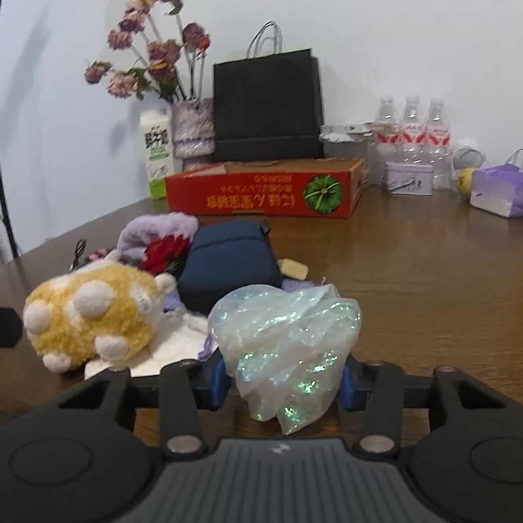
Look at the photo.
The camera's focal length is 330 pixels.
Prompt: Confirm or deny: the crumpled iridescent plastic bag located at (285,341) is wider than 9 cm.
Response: No

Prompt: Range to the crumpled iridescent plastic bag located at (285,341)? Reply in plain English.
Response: The estimated depth of the crumpled iridescent plastic bag located at (285,341) from the camera is 10.7 cm.

